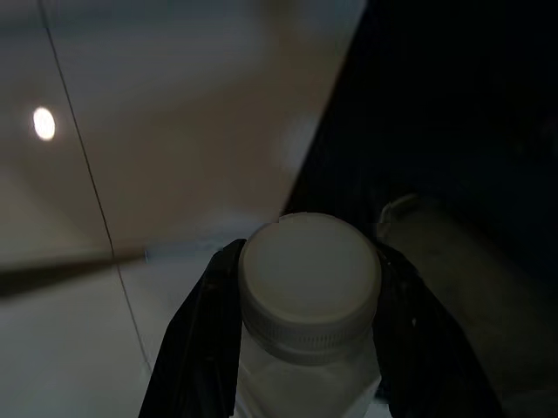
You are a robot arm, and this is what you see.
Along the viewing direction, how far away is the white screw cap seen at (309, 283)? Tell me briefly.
The camera sees the white screw cap seen at (309, 283) at a depth of 3.3 inches.
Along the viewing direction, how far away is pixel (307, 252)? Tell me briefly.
The camera sees pixel (307, 252) at a depth of 3.5 inches.
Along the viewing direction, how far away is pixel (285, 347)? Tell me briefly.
The camera sees pixel (285, 347) at a depth of 3.3 inches.
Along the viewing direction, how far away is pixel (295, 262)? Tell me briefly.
The camera sees pixel (295, 262) at a depth of 3.4 inches.
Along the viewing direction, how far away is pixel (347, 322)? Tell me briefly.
The camera sees pixel (347, 322) at a depth of 3.1 inches.
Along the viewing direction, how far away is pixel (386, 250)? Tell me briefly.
The camera sees pixel (386, 250) at a depth of 3.6 inches.
